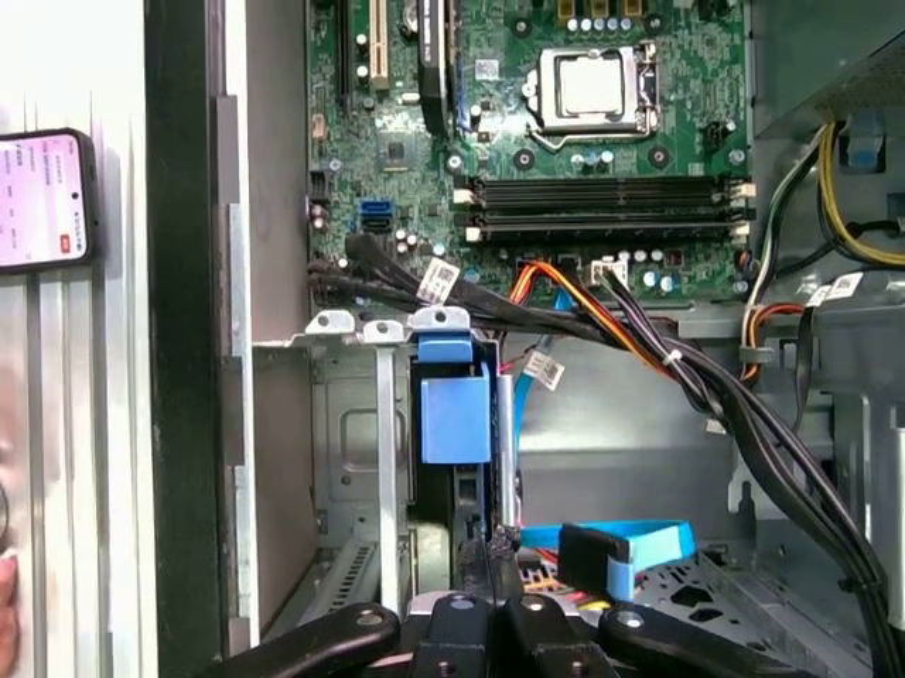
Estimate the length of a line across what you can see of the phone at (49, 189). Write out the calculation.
Actual size ≈ 7.9 cm
Edges: (49, 130), (49, 267)
Apparent size = 267 - 130 = 137 px
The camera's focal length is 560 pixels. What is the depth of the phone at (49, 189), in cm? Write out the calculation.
Depth = focal length × actual size / apparent size = 560 × 7.9 / 137 = 32.3 cm
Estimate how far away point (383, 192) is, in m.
0.31
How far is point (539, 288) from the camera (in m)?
0.31
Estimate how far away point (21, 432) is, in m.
0.34
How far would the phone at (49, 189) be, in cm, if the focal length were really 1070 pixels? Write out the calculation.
Depth = focal length × actual size / apparent size = 1070 × 7.9 / 137 = 61.7 cm
